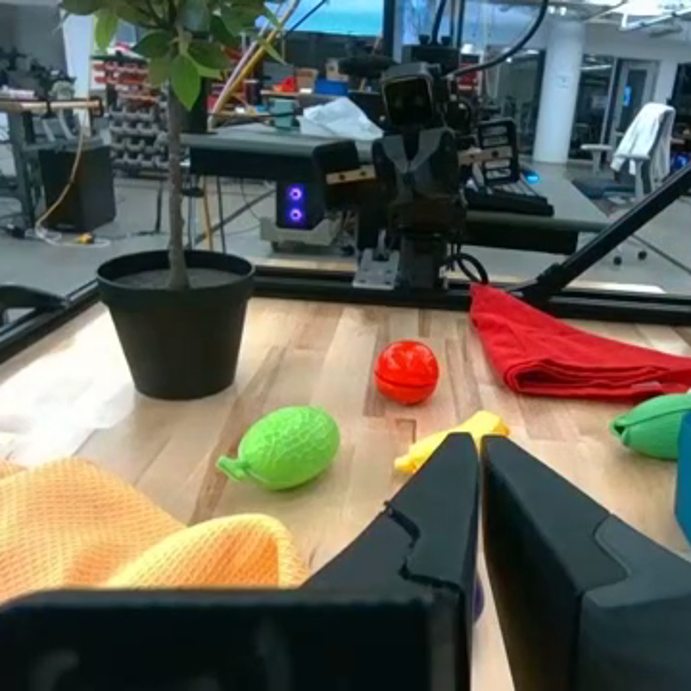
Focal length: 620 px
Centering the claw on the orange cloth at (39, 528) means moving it 20.3 centimeters to the left and 13.4 centimeters down.
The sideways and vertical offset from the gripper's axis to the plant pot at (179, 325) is 19.7 centimeters to the left and 8.8 centimeters down.
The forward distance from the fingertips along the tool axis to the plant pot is 35.6 centimeters.
